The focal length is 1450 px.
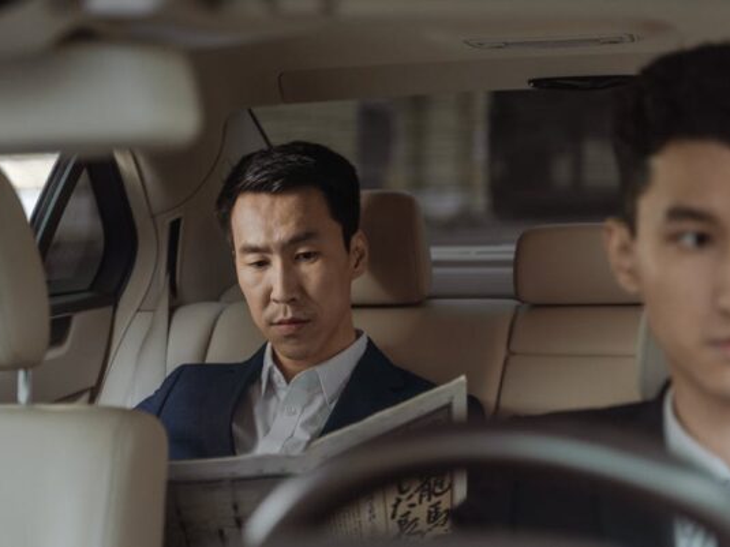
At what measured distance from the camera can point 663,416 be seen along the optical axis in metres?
1.38

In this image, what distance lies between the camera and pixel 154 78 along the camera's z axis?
1413mm

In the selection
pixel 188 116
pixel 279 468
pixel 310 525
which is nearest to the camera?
pixel 310 525

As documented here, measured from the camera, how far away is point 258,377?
7.55ft

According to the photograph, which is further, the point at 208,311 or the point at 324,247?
the point at 208,311

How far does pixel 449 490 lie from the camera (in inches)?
55.7

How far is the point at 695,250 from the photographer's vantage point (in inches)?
50.1

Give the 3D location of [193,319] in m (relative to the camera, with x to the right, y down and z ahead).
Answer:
(-0.33, 0.09, 2.79)

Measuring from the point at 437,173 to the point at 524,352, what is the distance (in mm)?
929

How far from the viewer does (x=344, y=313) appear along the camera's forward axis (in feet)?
7.51

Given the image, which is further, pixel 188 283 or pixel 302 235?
pixel 188 283

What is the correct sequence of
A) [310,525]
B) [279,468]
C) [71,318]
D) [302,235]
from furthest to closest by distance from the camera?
[71,318], [302,235], [279,468], [310,525]

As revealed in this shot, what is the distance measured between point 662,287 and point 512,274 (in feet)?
3.51

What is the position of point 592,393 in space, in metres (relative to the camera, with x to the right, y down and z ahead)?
(0.25, 0.13, 1.59)

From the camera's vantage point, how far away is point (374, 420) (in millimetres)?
1765

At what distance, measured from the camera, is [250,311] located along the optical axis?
2432 mm

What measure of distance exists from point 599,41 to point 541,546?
0.80m

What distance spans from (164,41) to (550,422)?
20.6 inches

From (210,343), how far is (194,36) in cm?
128

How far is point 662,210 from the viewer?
1.31m

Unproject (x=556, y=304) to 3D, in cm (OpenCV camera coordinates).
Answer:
(30, 5, 223)

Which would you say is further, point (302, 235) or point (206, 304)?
point (206, 304)

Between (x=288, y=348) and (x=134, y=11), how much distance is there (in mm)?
983
